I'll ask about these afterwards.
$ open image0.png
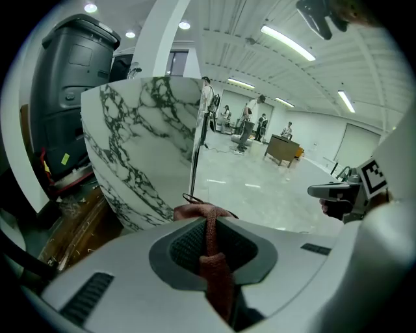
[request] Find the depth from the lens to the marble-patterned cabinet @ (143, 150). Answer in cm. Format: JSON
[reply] {"result_cm": 24.9}
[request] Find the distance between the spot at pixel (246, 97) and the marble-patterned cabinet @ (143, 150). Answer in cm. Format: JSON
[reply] {"result_cm": 554.5}
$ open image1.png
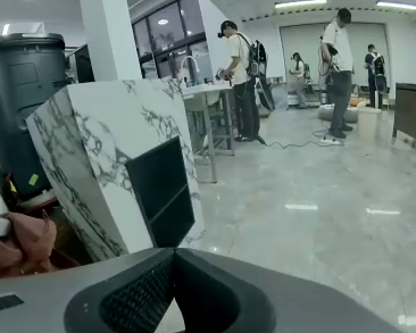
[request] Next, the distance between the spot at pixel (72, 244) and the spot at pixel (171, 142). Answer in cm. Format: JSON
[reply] {"result_cm": 68.0}
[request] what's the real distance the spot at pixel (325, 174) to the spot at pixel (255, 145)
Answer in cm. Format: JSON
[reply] {"result_cm": 102.3}
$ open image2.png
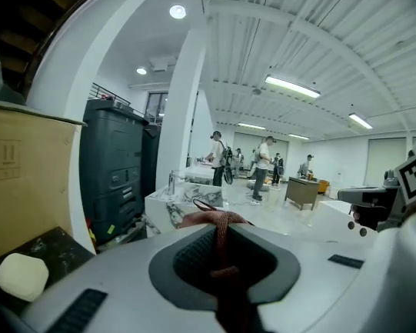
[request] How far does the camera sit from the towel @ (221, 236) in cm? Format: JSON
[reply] {"result_cm": 9.8}
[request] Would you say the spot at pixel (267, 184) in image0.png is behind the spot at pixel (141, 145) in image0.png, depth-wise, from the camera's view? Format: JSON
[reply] {"result": true}
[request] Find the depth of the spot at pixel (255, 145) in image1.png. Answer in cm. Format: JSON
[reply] {"result_cm": 223.9}
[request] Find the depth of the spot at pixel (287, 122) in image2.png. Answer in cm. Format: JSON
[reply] {"result_cm": 396.1}
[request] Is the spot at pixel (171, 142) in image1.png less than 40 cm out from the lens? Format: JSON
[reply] {"result": false}
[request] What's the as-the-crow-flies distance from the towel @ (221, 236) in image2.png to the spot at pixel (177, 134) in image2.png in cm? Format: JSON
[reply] {"result_cm": 109.1}
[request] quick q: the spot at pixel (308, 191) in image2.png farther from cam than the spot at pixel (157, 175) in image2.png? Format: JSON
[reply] {"result": true}
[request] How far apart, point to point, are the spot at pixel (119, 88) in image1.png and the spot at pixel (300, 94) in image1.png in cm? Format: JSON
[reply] {"result_cm": 527.8}
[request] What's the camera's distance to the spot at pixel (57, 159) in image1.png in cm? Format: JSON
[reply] {"result_cm": 39.3}
